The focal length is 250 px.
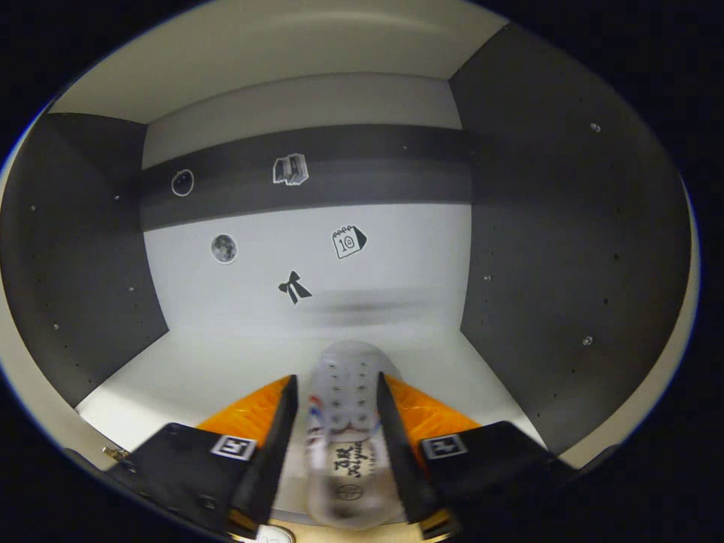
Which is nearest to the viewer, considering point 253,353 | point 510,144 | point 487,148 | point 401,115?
point 510,144

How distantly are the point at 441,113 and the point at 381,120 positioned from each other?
0.291ft

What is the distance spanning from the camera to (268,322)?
31.5 centimetres

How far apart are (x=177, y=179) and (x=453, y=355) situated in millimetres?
475

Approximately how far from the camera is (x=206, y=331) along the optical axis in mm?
315

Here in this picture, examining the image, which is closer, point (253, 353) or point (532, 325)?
point (532, 325)

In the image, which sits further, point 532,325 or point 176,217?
point 176,217

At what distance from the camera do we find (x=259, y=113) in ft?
0.77

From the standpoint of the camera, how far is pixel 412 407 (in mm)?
105

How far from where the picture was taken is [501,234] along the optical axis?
22.7 cm

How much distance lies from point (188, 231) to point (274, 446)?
0.33 m

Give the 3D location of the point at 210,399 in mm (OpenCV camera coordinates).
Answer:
(-162, 160, 189)

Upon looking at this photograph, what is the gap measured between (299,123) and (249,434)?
34.1cm

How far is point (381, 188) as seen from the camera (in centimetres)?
27.6

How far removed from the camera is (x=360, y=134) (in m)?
0.25

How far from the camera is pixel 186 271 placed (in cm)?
28.6

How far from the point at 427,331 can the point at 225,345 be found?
30.5cm

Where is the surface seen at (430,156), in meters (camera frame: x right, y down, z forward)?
(0.090, -0.165, 0.267)

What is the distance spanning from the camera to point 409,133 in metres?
0.26

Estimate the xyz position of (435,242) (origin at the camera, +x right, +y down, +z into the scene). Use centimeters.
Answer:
(9.5, -4.2, 29.9)

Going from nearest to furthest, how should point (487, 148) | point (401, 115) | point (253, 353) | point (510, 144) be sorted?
1. point (510, 144)
2. point (487, 148)
3. point (401, 115)
4. point (253, 353)

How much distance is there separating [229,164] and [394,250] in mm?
252

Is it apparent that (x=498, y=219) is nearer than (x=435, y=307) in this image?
Yes
